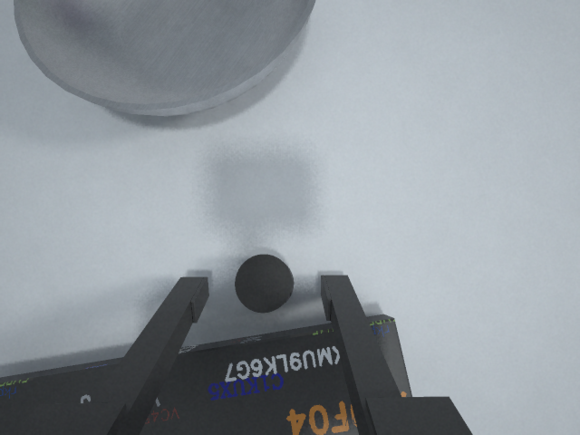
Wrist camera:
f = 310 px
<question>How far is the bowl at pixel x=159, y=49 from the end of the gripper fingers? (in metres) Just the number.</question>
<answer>0.155</answer>
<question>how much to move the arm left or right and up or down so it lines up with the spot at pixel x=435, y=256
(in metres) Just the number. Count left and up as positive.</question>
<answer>-0.085, 0.011</answer>
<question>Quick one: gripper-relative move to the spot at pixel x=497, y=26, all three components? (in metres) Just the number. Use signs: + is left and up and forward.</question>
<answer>-0.135, 0.131, 0.067</answer>
